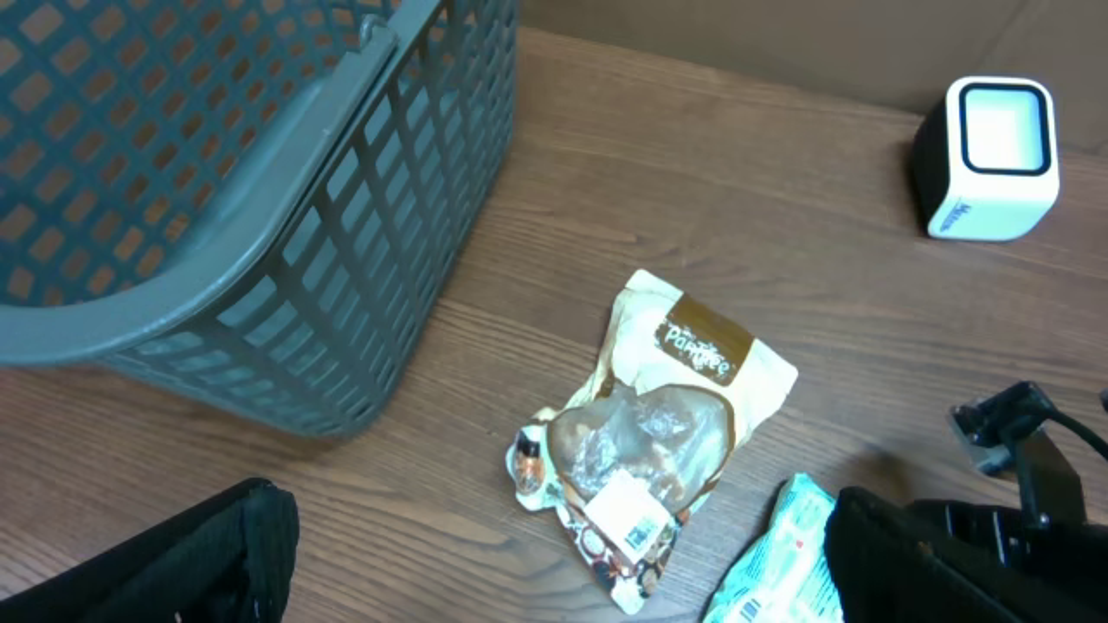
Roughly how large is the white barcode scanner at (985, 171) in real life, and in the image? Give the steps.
Real size ~ 14.0 cm
Endpoints: (985, 77), (985, 239)
Size in pixels = 239 - 77 = 162 px
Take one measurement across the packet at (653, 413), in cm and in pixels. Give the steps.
Real size ~ 20.8 cm
Endpoints: (569, 536), (720, 316)
Size in pixels = sqrt((720 - 569)**2 + (536 - 316)**2) = 267 px
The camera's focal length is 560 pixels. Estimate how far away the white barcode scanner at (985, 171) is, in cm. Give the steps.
Depth = focal length * real size / size in pixels = 560 * 14.0 / 162 = 48.4 cm
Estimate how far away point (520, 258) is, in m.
0.512
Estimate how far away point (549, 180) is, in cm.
55.4
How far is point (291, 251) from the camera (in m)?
0.242
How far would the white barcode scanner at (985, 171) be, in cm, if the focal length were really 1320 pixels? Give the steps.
Depth = focal length * real size / size in pixels = 1320 * 14.0 / 162 = 114.1 cm
